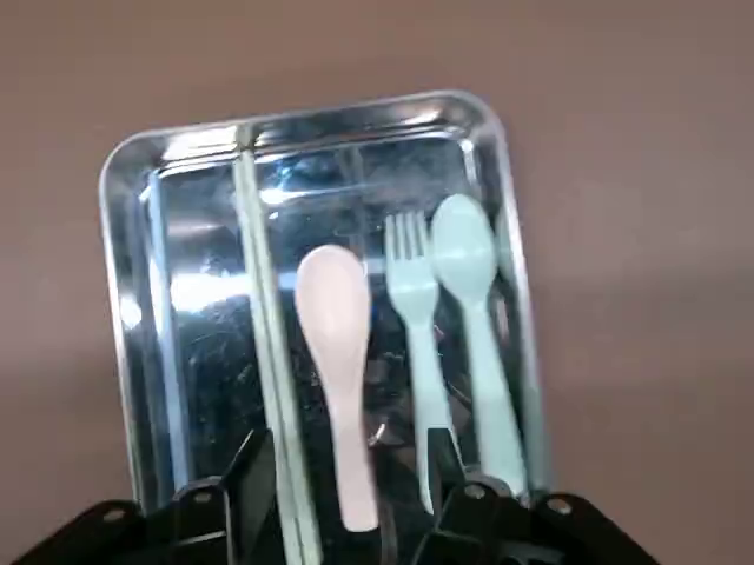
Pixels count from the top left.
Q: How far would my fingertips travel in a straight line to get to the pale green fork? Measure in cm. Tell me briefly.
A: roughly 10.5 cm
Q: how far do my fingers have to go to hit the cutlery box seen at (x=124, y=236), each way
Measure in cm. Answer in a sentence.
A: The fingertips need to go 12.9 cm left, 7.0 cm up and 9.8 cm forward.
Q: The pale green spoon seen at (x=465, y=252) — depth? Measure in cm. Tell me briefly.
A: The depth is 23.8 cm.
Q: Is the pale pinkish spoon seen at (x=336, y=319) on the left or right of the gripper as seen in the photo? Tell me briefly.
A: Left, no doubt.
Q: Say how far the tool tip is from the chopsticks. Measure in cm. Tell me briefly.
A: approx 10.7 cm
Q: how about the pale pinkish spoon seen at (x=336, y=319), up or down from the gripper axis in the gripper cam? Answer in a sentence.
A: It has to go up to point at the pale pinkish spoon seen at (x=336, y=319).
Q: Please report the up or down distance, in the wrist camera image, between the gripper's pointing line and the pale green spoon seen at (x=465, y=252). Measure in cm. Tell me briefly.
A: You need 6.1 cm up.
